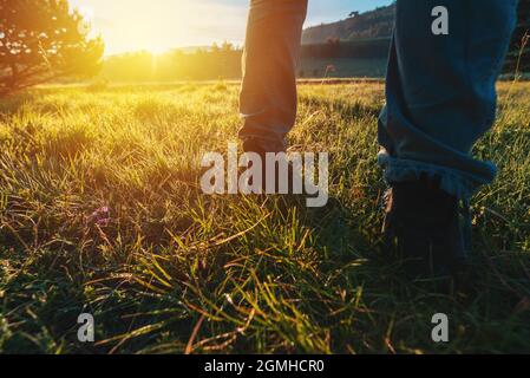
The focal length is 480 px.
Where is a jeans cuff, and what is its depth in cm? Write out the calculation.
Position in the image: (434, 173)
Edge pixels: (379, 163), (489, 183)
Apparent span = √((489 − 379)² + (183 − 163)²) = 112 px
Real span ≈ 18.3 cm
Depth = focal length × real span ÷ apparent span = 480 × 18.3 ÷ 112 = 78.4 cm
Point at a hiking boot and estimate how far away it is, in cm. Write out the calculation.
Position in the image: (426, 228)
Edge pixels: (401, 182), (452, 275)
Apparent span = √((452 − 401)² + (275 − 182)²) = 106 px
Real span ≈ 17.7 cm
Depth = focal length × real span ÷ apparent span = 480 × 17.7 ÷ 106 = 80.2 cm
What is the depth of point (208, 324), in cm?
72.1
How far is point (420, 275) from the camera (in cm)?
78.4
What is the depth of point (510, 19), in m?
0.761
